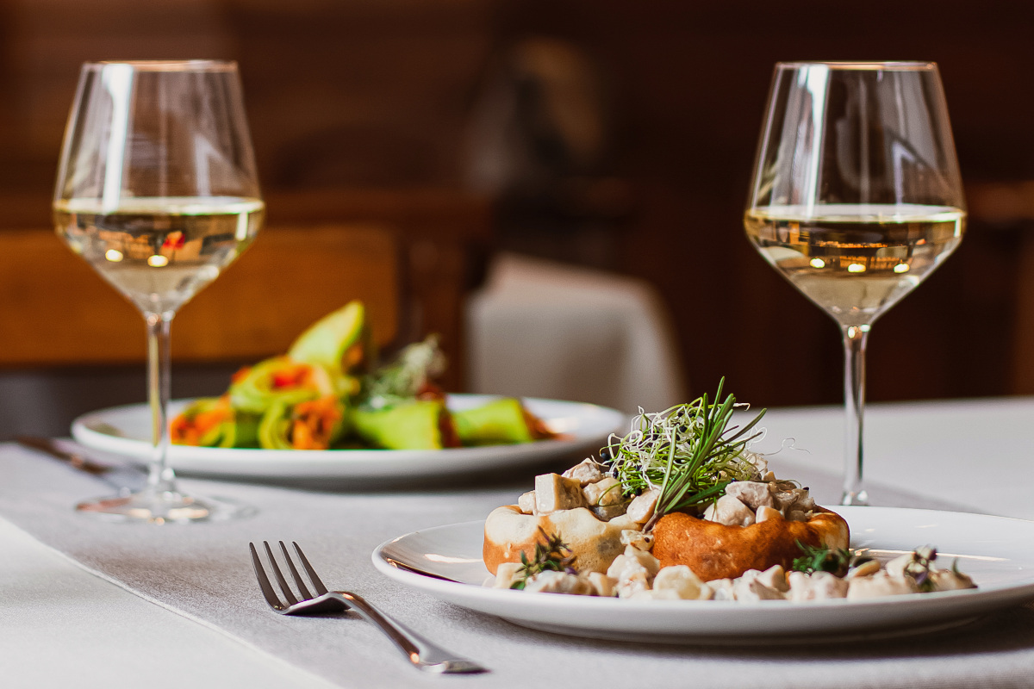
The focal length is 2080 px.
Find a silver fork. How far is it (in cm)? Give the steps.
Position in the image: (351, 602)
Edge pixels: (252, 561), (486, 671)
Size in pixels = √((486 − 252)² + (671 − 561)²) = 259 px
Physical size ≈ 9.6 cm
Depth = focal length × physical size ÷ size in pixels = 2080 × 9.6 ÷ 259 = 77.1 cm
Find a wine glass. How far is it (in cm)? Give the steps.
Position in the image: (159, 218)
Edge pixels: (156, 63), (159, 522)
Size in pixels = √((159 − 156)² + (522 − 63)²) = 459 px
Physical size ≈ 23.4 cm
Depth = focal length × physical size ÷ size in pixels = 2080 × 23.4 ÷ 459 = 106.0 cm
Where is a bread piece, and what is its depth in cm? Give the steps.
Position in the image: (741, 543)
Edge pixels: (652, 550), (849, 534)
Size in pixels = √((849 − 652)² + (550 − 534)²) = 198 px
Physical size ≈ 7.5 cm
Depth = focal length × physical size ÷ size in pixels = 2080 × 7.5 ÷ 198 = 78.8 cm
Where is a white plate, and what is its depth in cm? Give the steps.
Position in the image: (352, 461)
Edge pixels: (84, 444), (621, 424)
Size in pixels = √((621 − 84)² + (444 − 424)²) = 537 px
Physical size ≈ 28.4 cm
Depth = focal length × physical size ÷ size in pixels = 2080 × 28.4 ÷ 537 = 110.0 cm
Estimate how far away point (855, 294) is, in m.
1.007
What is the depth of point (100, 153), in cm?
105.3
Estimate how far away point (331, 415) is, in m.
1.114
